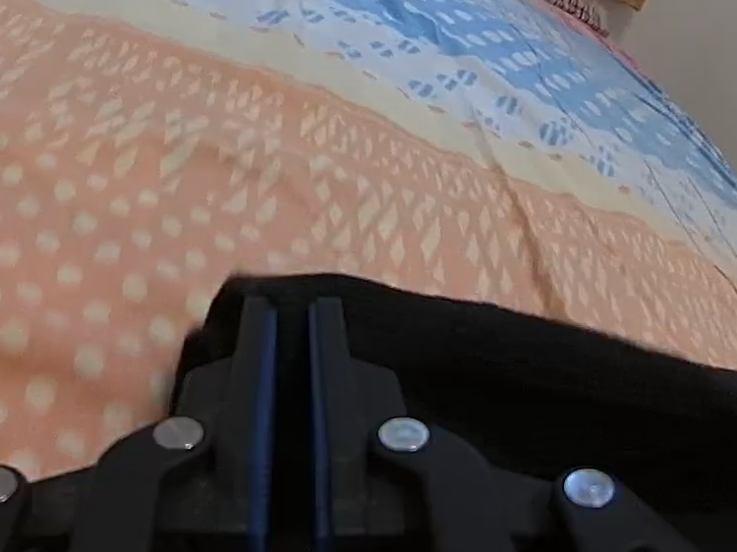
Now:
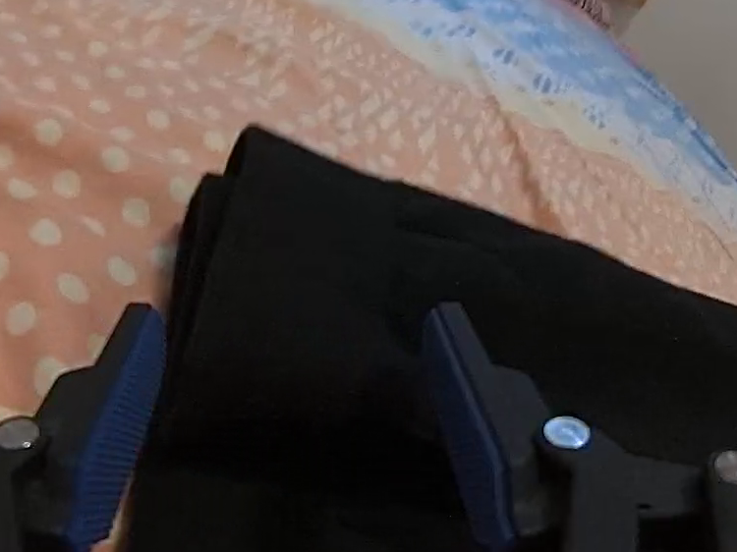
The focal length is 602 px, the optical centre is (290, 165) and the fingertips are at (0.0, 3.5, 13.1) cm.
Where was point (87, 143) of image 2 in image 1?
[57, 345]
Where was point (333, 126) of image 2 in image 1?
[329, 247]
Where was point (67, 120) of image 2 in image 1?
[33, 310]
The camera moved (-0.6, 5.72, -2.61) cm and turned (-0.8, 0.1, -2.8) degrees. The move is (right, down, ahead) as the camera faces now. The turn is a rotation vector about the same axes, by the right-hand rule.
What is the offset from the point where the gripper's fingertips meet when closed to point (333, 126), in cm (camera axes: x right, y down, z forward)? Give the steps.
In image 1: (329, 247)
Lens distortion: small
Corrected for the turn = (329, 247) rotated by (0.8, -0.1, 2.8) degrees = (324, 240)
Disparity in y = 240 - 126 = 114 px
Pixels from centre = 240 - 165 = 75 px
Depth = (focal length × move down - pixels from centre × move ahead) / disparity = (602 × 5.72 - 75 × (-2.61)) / 114 = (3443.44 - (-195.75)) / 114 = 3639.19 / 114 = 31.9 cm
Right of the camera = (x - centre x) × depth / focal length = (333 - 290) × 31.9 / 602 = 2.3 cm
Down from the camera = (y - centre y) × depth / focal length = (126 - 165) × 31.9 / 602 = -2.1 cm
Offset = (right, down, depth) - fingertips = (2.3, -2.1, 31.9) - (0.0, 3.5, 13.1) = (2.3, -5.6, 18.8) cm
Would closing now pinch that exact spot? no
